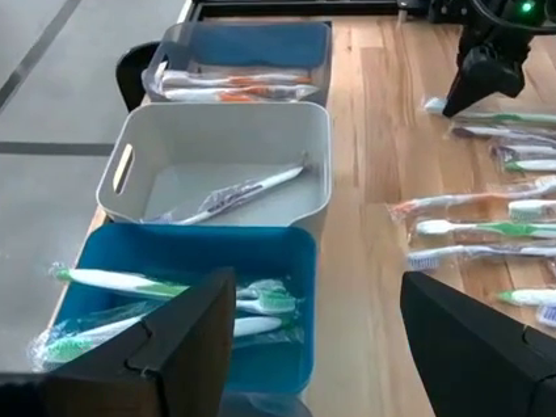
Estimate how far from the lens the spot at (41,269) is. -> Around 57.0 inches.
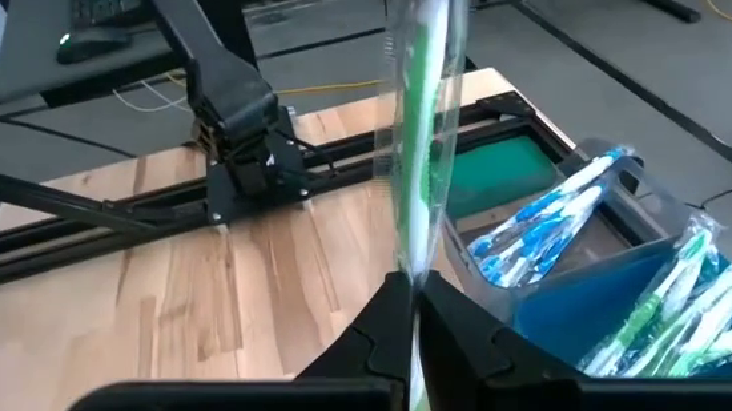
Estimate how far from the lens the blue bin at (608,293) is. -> Around 13.8 inches.
